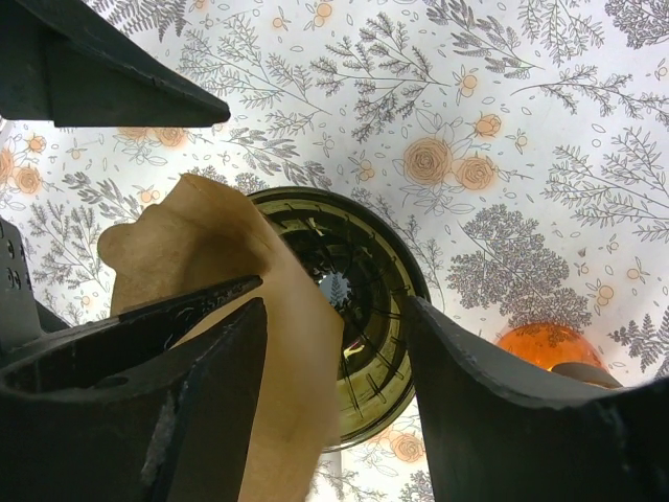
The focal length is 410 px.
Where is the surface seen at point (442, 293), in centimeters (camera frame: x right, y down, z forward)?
(8.9, 3.2, 35.1)

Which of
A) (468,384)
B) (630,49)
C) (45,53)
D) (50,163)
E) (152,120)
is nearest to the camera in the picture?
(468,384)

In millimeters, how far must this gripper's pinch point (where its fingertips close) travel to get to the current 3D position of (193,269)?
59

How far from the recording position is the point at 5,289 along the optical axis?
0.115 metres

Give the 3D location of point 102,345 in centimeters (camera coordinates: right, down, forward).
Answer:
(-5.7, 2.2, 9.8)

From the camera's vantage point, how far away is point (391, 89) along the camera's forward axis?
0.344m

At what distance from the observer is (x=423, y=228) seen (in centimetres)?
35.0

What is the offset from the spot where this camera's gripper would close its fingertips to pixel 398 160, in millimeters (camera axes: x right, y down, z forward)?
(53, -100, 199)

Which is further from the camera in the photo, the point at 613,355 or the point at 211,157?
the point at 211,157

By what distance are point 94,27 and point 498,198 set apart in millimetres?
300

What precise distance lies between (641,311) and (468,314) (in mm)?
133

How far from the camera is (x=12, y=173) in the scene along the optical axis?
0.425m

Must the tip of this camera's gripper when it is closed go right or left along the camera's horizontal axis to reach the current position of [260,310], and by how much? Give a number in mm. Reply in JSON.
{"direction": "left", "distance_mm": 24}

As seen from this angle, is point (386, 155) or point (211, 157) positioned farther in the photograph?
point (211, 157)

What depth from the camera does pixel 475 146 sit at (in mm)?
336

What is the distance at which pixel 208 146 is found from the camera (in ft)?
1.247

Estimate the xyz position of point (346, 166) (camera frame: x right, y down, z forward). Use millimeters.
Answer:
(7, -77, 357)

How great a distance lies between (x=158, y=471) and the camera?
0.064 metres

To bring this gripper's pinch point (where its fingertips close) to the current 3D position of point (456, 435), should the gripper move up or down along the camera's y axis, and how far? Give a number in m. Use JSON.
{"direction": "down", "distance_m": 0.019}

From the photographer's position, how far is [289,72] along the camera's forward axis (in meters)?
0.359

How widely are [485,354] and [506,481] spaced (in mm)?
30

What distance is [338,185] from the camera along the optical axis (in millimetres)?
360

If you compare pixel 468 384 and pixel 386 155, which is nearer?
pixel 468 384

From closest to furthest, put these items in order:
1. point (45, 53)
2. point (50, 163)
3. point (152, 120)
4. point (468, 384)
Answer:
point (468, 384) < point (45, 53) < point (152, 120) < point (50, 163)

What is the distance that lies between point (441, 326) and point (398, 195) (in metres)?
0.253

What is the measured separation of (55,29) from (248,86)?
0.929 ft

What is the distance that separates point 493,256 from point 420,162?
3.93 inches
